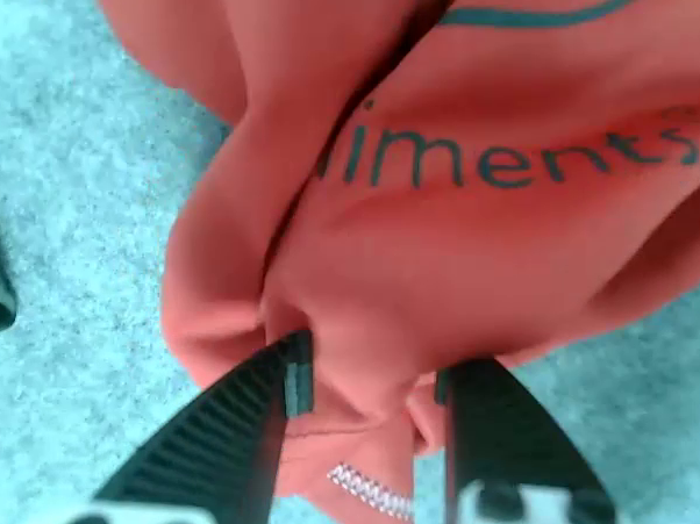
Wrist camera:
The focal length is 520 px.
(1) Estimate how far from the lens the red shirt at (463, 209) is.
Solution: 4.6 inches
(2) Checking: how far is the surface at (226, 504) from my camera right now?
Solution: 3.2 inches
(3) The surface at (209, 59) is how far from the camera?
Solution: 4.8 inches
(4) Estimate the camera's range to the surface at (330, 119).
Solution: 4.9 inches
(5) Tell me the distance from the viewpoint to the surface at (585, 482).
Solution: 3.2 inches
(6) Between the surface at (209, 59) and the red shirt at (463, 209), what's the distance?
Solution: 2.7 inches
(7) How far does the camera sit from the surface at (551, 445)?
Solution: 3.5 inches
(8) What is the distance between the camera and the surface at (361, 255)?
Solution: 4.8 inches
